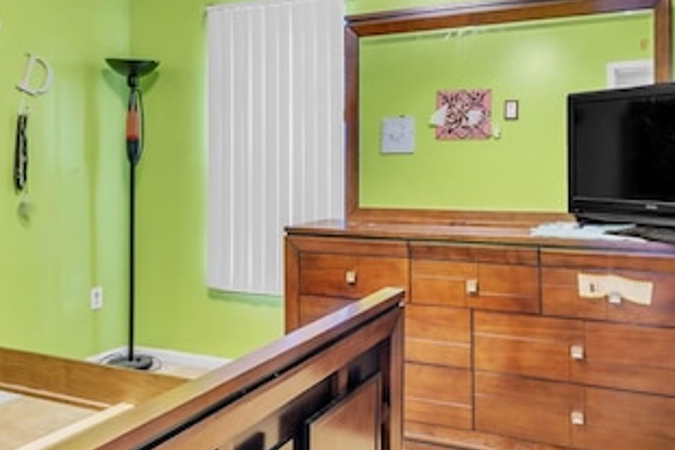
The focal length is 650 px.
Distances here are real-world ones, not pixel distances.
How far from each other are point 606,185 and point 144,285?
9.19ft

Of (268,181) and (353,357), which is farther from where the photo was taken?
(268,181)

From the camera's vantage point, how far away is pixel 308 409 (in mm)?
1523

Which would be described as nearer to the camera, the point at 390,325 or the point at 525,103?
the point at 390,325

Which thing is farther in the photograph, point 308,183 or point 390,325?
point 308,183

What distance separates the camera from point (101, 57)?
3.87m

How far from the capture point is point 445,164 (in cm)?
325

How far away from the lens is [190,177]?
3.96 meters

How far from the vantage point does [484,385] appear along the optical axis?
2.68m

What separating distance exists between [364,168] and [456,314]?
3.47ft

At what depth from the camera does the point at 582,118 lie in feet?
8.78

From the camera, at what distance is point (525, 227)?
301 cm

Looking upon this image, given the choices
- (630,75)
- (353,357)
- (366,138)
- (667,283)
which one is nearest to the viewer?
(353,357)

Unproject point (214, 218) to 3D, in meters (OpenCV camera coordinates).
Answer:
(-0.71, -0.05, 3.86)

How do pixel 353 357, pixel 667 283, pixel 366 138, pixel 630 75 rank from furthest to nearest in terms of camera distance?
pixel 366 138
pixel 630 75
pixel 667 283
pixel 353 357

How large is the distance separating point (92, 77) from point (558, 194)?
106 inches

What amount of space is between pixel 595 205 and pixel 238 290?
6.76ft

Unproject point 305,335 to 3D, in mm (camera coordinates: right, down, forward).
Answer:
(-66, 233, 1442)

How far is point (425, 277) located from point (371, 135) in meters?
0.98

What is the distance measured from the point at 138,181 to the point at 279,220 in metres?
1.05

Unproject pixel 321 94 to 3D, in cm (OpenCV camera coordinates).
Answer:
(-9, -71, 349)

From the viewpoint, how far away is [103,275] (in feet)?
13.1

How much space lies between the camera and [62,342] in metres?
3.75
